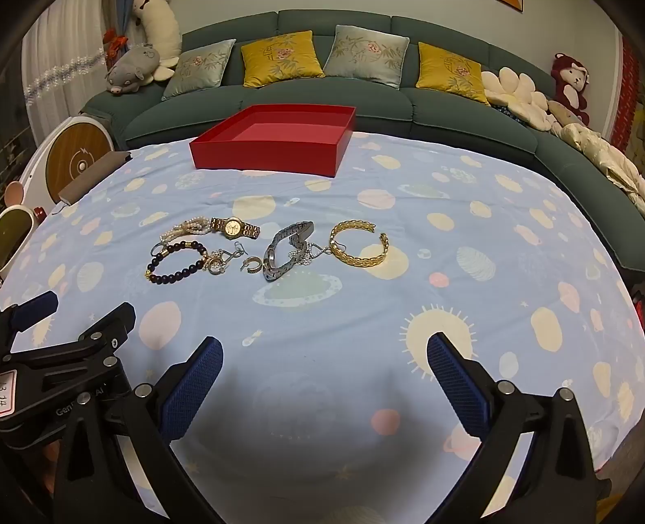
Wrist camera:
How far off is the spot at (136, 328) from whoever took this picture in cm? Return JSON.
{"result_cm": 17.6}

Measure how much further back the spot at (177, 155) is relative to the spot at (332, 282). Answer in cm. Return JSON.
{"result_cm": 20.0}

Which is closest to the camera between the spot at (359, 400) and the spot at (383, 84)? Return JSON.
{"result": "spot at (359, 400)"}

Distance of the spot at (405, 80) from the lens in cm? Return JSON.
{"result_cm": 105.8}

